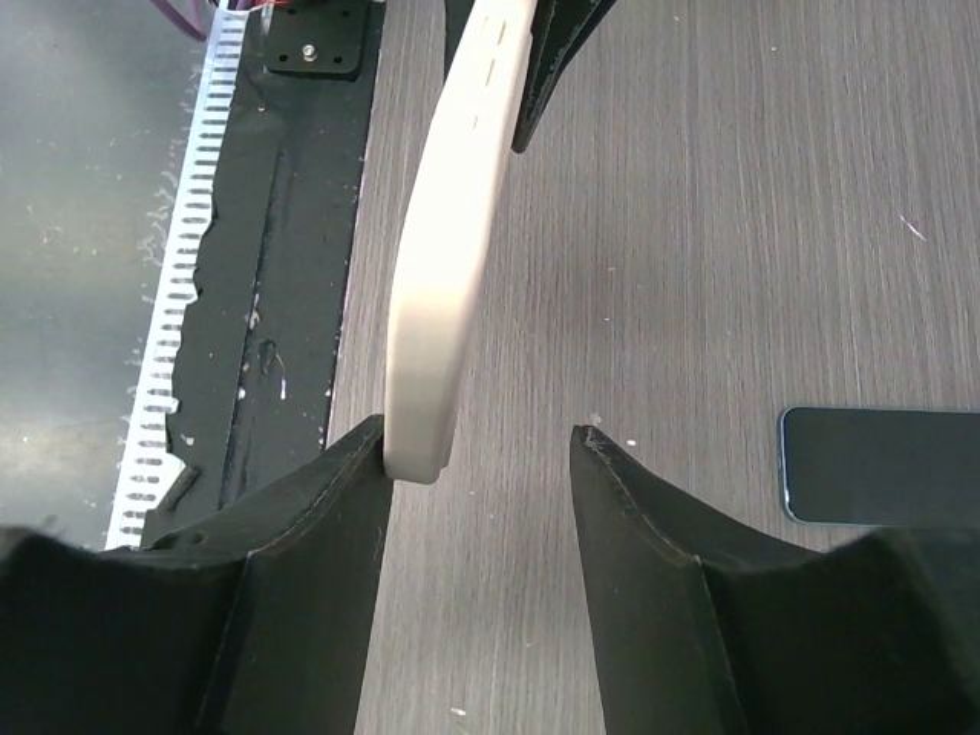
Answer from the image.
### Is the phone less than 520 millimetres away from the gripper tips or not? Yes or no?
yes

